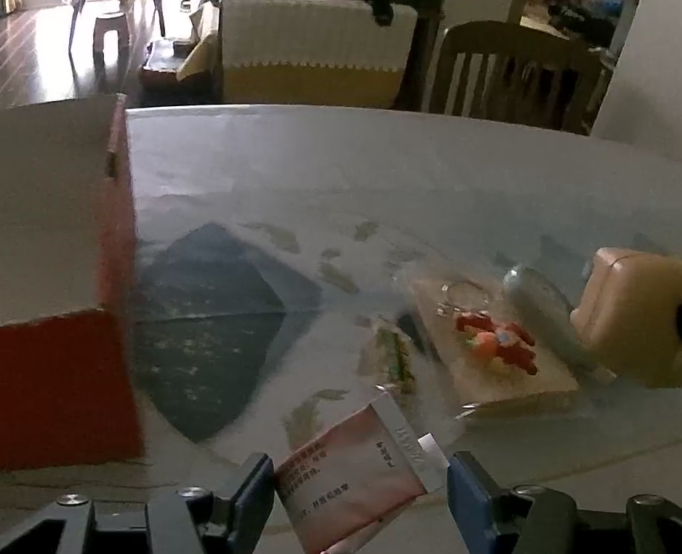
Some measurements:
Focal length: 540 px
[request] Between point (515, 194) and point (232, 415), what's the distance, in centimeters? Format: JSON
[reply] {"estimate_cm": 37}
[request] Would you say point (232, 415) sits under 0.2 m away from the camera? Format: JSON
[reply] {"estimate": false}
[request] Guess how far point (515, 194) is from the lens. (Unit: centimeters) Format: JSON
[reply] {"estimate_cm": 52}
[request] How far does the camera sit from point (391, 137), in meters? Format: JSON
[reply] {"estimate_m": 0.57}
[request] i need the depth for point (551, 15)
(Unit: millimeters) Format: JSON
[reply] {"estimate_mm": 3312}
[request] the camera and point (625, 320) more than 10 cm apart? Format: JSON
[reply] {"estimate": true}
